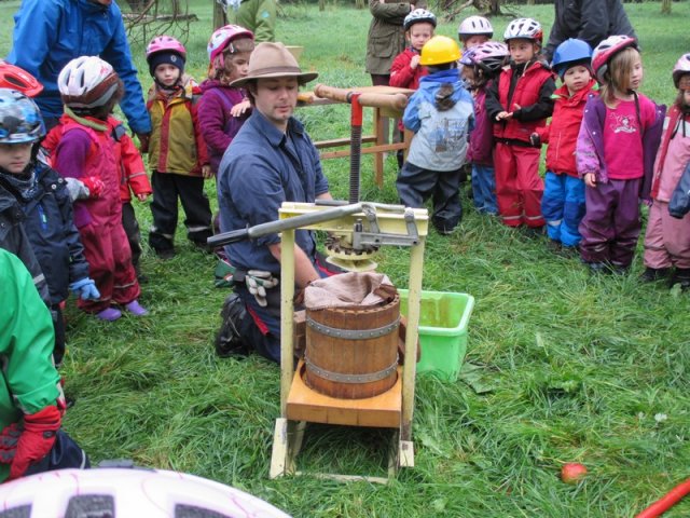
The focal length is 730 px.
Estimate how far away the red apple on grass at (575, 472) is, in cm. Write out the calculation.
Edges: (560, 472), (587, 472)
True size ≈ 11.6 cm
Apparent size = 587 − 560 = 27 px
Depth = focal length × true size / apparent size = 730 × 11.6 / 27 = 313.6 cm
